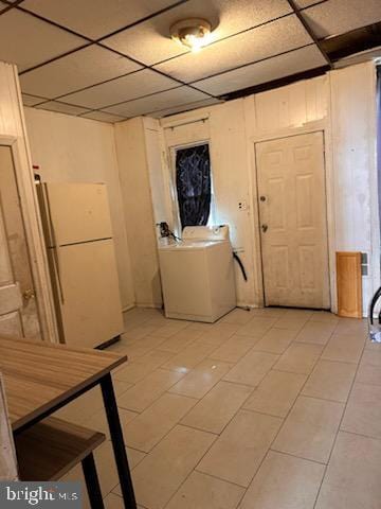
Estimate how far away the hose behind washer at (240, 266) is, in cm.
427.7
